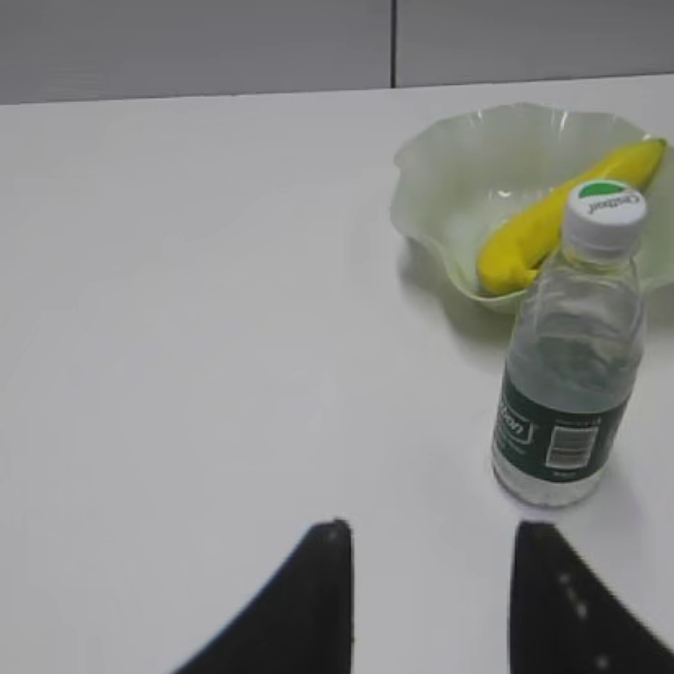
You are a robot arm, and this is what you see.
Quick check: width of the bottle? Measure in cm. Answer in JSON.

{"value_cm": 5.4}

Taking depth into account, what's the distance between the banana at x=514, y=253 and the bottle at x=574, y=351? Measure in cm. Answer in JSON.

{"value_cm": 15.7}

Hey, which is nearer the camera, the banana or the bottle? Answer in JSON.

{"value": "bottle"}

